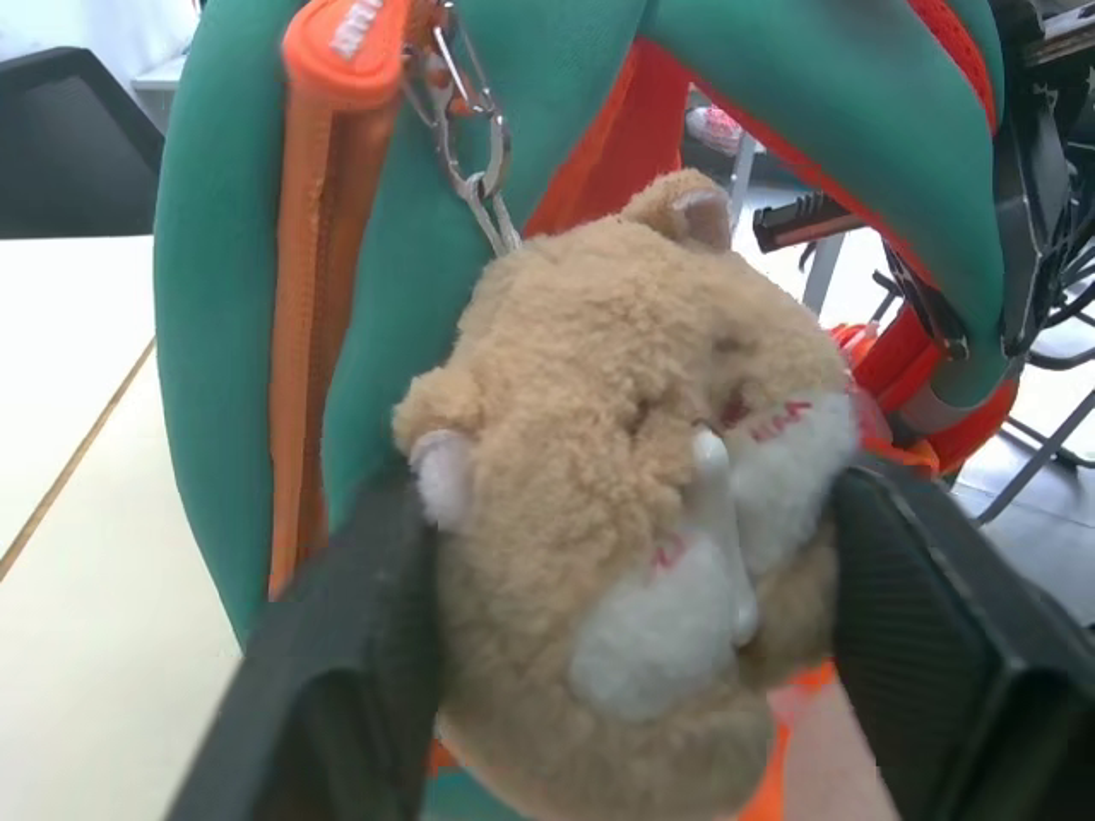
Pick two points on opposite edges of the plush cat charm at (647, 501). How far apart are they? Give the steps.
Real size ≈ 4.6 cm
Opposite edges: (442, 533), (839, 473)
Size in the image = √((839 − 442)² + (533 − 473)²) = 402 px
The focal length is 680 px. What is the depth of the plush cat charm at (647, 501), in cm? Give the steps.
Depth = focal length × real size / size in the image = 680 × 4.6 / 402 = 7.8 cm
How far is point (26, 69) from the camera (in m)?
0.708
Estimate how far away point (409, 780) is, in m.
0.069
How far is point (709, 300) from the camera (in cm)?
8.4
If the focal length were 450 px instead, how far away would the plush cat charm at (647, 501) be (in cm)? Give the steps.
Depth = focal length × real size / size in the image = 450 × 4.6 / 402 = 5.1 cm
